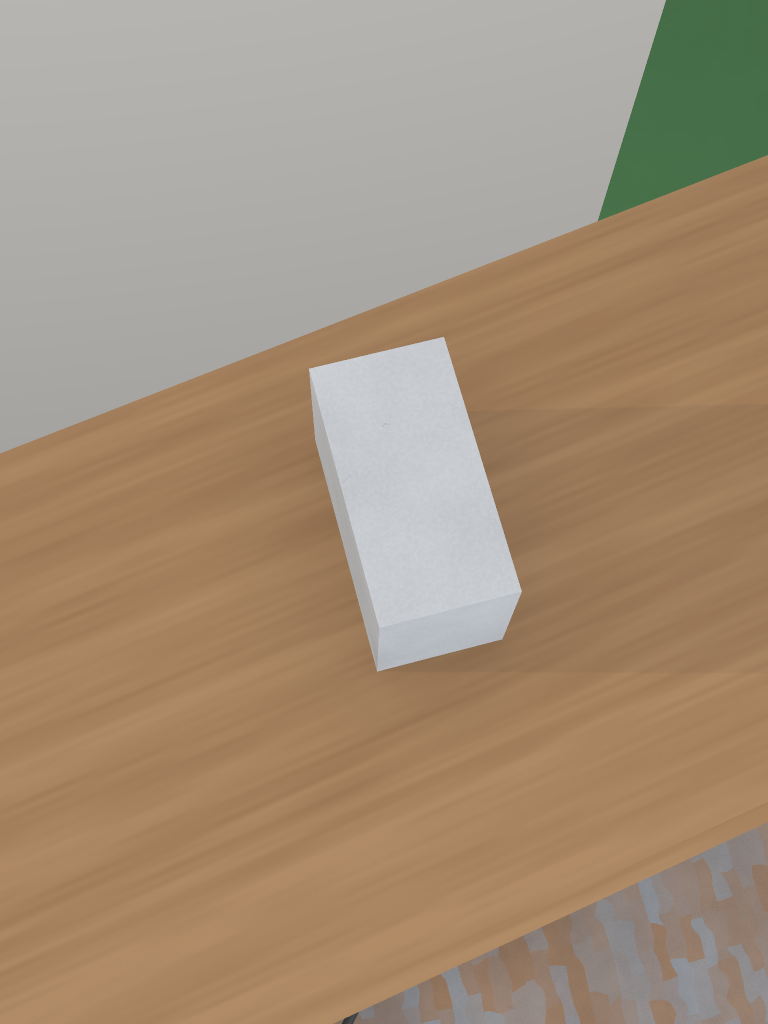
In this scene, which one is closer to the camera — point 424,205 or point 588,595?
point 588,595

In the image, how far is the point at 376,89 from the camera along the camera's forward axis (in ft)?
3.644

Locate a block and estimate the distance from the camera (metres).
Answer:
(412, 503), 0.297 metres

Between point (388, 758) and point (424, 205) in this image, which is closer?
point (388, 758)

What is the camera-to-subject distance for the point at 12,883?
313 millimetres

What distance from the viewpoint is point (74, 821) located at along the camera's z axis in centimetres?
31.8

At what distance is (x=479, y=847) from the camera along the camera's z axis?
1.041ft

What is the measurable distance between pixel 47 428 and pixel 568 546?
51.42 inches

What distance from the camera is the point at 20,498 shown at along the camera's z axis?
1.122 ft

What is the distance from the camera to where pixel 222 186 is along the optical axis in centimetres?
119.2

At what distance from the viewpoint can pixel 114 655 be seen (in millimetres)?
330

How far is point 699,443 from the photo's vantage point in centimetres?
34.9

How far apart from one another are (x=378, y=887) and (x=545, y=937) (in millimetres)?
540

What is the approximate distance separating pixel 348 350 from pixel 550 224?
107.4 centimetres

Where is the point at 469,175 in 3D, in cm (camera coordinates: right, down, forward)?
(7.7, -30.4, 126.5)

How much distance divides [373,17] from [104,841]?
83.5 centimetres

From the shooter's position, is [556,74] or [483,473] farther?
[556,74]

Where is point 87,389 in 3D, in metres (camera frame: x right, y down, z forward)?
(-0.317, -0.131, 1.501)
